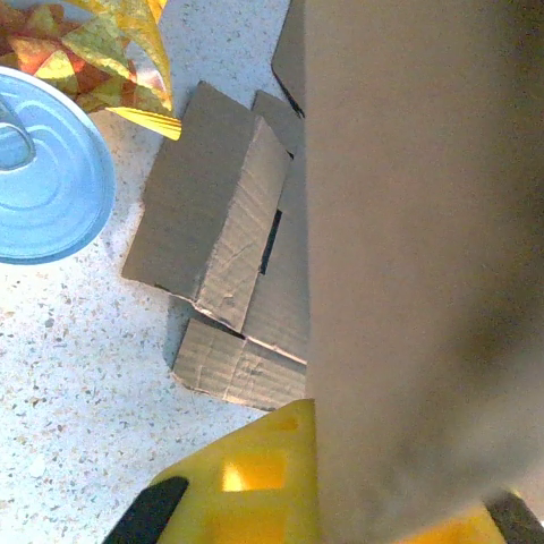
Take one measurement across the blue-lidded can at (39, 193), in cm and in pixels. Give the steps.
True size ≈ 7.2 cm
Edge pixels: (39, 79), (39, 262)
Size in the image = 262 - 79 = 183 px
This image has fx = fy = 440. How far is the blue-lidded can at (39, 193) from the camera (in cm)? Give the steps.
Depth = focal length · true size / size in the image = 440 · 7.2 / 183 = 17.3 cm
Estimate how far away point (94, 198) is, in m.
0.189
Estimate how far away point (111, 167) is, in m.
0.195
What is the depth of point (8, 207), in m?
0.163
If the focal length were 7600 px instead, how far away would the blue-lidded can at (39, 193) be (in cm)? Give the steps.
Depth = focal length · true size / size in the image = 7600 · 7.2 / 183 = 299.0 cm
